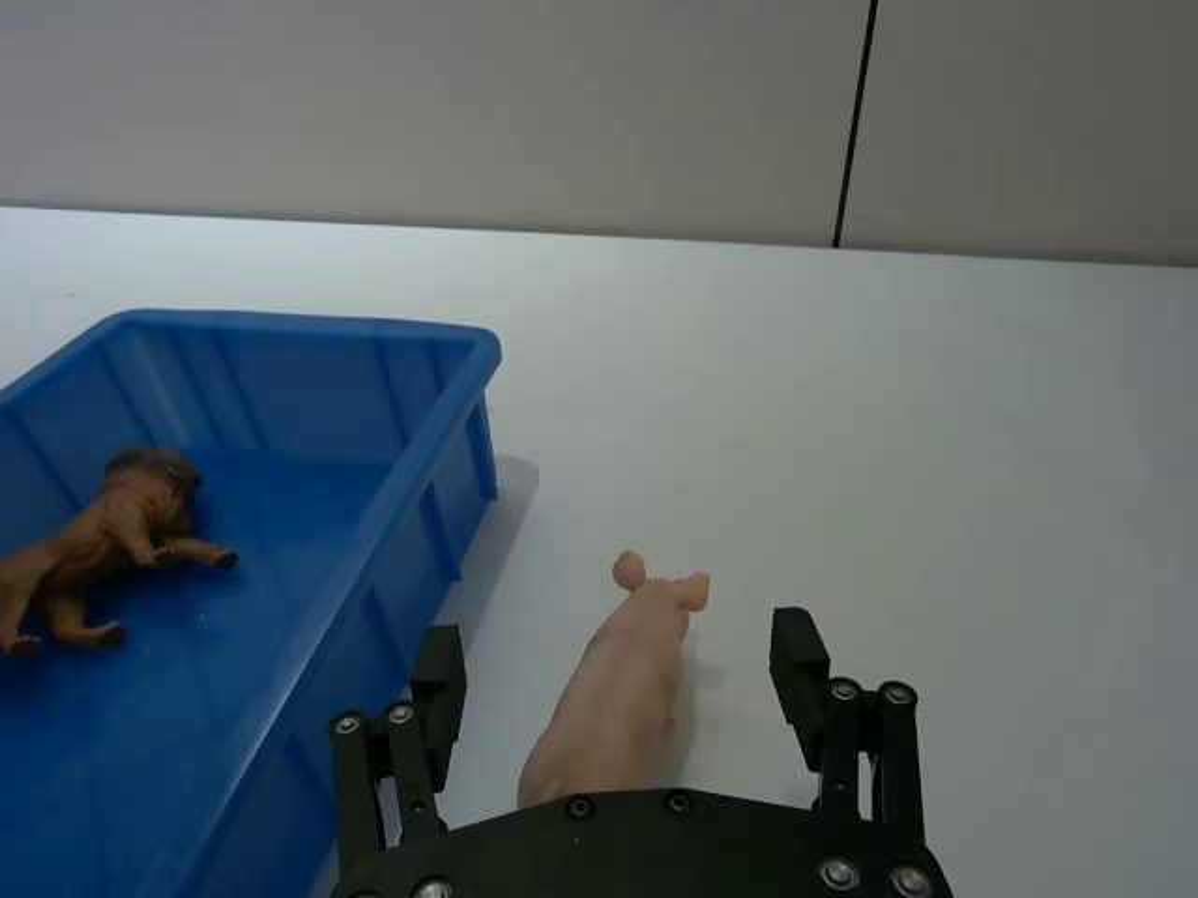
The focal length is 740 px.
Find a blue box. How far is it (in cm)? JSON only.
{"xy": [283, 333], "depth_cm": 30.0}
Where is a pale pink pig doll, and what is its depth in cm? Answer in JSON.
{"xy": [626, 685], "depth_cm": 19.2}
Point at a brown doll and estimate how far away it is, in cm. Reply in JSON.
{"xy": [96, 545], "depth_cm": 25.8}
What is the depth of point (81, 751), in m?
0.23
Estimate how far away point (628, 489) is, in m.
0.32
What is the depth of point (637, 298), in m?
0.45
